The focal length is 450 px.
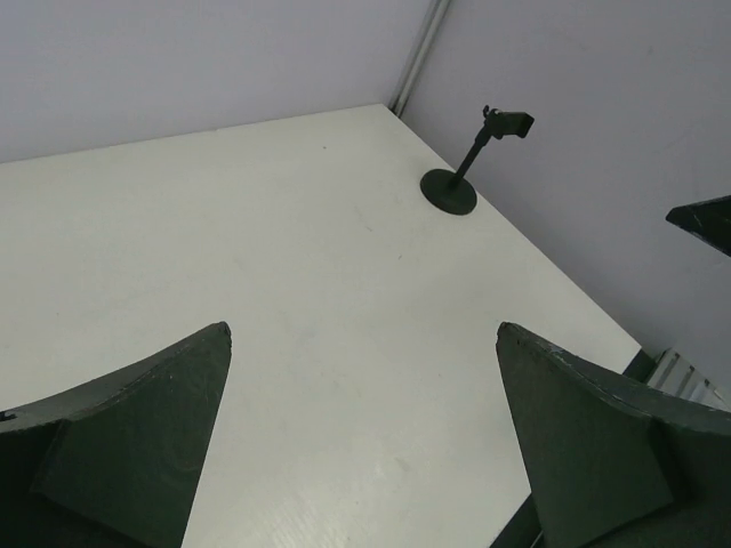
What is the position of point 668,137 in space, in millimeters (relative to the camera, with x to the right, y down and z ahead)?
(457, -219, 674)

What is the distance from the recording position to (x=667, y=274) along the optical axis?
0.739 metres

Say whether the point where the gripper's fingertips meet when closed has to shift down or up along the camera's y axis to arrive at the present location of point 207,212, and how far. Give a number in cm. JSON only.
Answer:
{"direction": "up", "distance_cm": 11.1}

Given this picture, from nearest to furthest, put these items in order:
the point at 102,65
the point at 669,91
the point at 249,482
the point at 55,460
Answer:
the point at 55,460
the point at 249,482
the point at 102,65
the point at 669,91

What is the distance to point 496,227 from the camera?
0.824 metres

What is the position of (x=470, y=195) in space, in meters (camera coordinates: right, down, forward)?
(0.191, -0.160, 0.839)

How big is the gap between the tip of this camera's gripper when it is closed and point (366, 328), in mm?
436

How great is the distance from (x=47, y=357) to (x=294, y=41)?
1.859 feet

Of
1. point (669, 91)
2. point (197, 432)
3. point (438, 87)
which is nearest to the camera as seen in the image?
point (197, 432)

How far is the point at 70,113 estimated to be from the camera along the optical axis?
56.8 centimetres

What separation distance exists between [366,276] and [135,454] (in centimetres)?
55.2

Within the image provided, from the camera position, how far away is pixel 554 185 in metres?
0.826

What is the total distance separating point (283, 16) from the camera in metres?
0.662

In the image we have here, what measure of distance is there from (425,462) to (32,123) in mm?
625

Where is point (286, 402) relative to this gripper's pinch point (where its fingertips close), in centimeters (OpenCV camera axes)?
(-8.7, 11.4, 33.6)

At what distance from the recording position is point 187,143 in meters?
0.682

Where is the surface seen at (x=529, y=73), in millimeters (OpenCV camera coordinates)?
(286, -368, 788)

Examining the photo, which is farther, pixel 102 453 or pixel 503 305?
pixel 503 305

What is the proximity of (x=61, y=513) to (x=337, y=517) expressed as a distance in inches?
16.21

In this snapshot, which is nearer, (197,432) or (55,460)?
(55,460)

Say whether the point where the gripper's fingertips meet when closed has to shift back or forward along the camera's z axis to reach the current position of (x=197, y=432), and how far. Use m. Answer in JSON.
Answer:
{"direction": "back", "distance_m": 0.028}

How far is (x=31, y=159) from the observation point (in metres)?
0.566

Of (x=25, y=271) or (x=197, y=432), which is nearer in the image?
(x=197, y=432)

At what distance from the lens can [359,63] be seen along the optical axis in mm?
839

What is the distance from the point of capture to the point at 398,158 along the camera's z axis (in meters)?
0.856

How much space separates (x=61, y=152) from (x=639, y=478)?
0.724 m

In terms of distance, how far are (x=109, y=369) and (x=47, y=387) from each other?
0.171 feet
